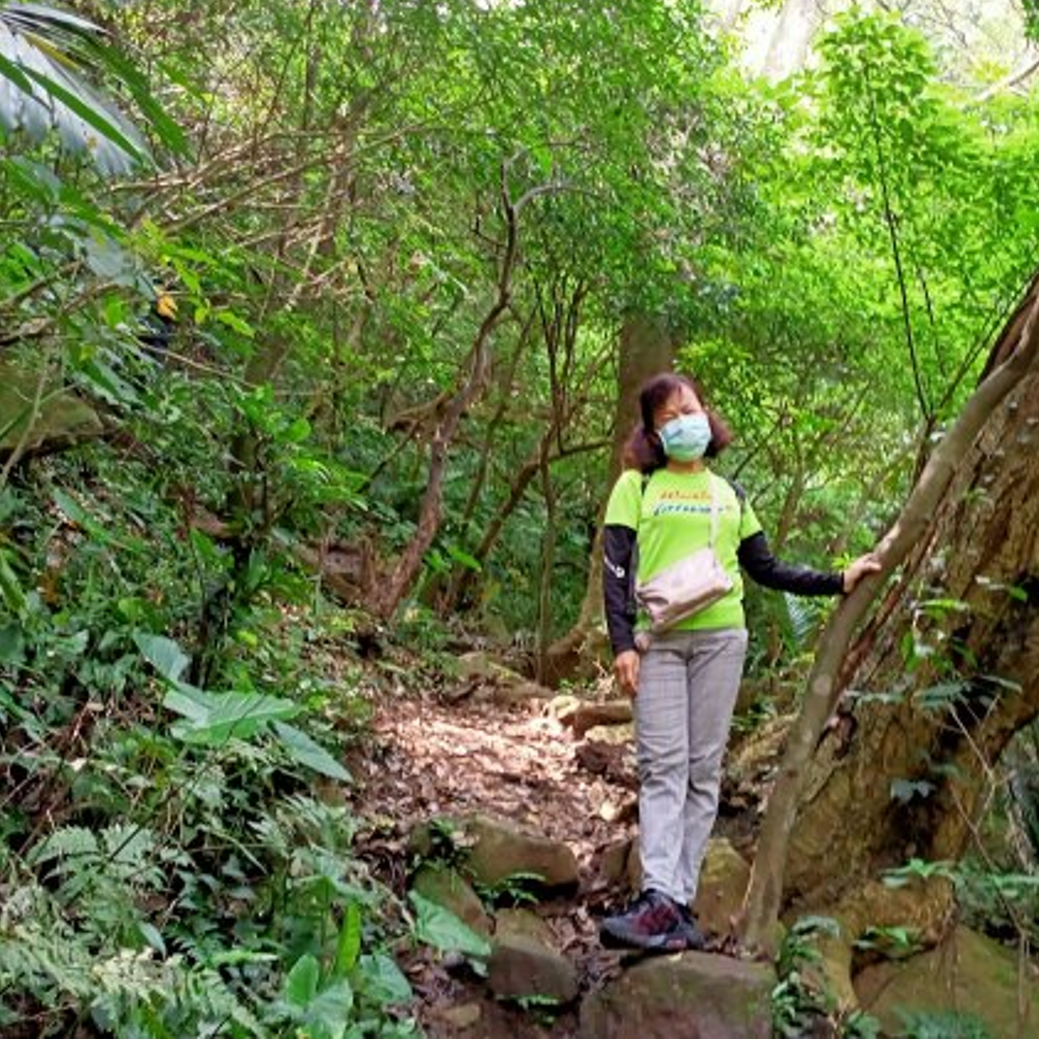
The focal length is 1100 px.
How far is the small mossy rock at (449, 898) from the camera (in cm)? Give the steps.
Edge pixels: (417, 872), (493, 925)
Physical span ≈ 28.6 cm
Span in the image = √((493 − 417)² + (925 − 872)²) = 93 px
Distance = focal length × physical span / span in the image = 1100 × 28.6 / 93 = 338.3 cm
